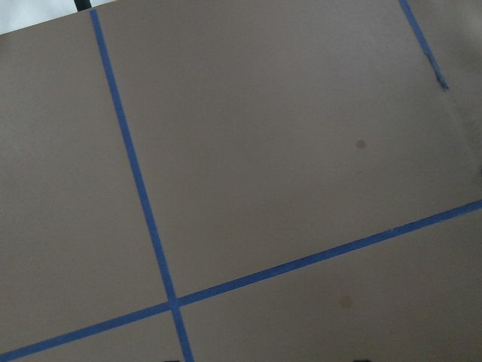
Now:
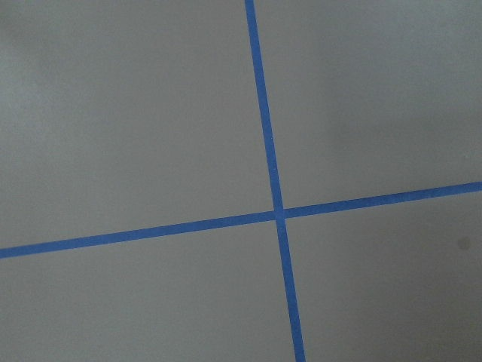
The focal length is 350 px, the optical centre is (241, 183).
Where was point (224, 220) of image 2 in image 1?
[123, 318]
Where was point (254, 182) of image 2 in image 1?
[147, 277]
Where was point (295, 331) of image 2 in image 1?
out of view
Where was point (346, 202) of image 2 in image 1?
[233, 282]
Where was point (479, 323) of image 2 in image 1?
out of view
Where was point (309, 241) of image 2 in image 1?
[204, 325]
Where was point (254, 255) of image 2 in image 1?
[155, 347]
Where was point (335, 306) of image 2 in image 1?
out of view
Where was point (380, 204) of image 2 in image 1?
[264, 278]
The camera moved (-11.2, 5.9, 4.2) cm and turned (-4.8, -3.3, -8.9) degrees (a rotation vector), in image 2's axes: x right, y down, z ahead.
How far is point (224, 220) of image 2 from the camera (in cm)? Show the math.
Same point in image 1: (123, 318)
Lens distortion: small
Corrected for the turn = (123, 318) rotated by (4.8, 3.3, 8.9) degrees = (131, 266)
Shift in x = 131 - 224 = -93 px
Pixels from centre = 131 - 241 = -110 px
Depth = (focal length * move right - pixels from centre * move ahead) / shift = (350 * (-11.2) - (-110) * 4.2) / (-93) = (-3920 - (-462)) / (-93) = -3458 / (-93) = 37.2 cm
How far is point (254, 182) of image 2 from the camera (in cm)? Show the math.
Same point in image 1: (147, 277)
Lens distortion: small
Corrected for the turn = (147, 277) rotated by (4.8, 3.3, 8.9) degrees = (159, 232)
Shift in x = 159 - 254 = -95 px
Pixels from centre = 159 - 241 = -82 px
Depth = (focal length * move right - pixels from centre * move ahead) / shift = (350 * (-11.2) - (-82) * 4.2) / (-95) = (-3920 - (-344.4)) / (-95) = -3575.6 / (-95) = 37.6 cm
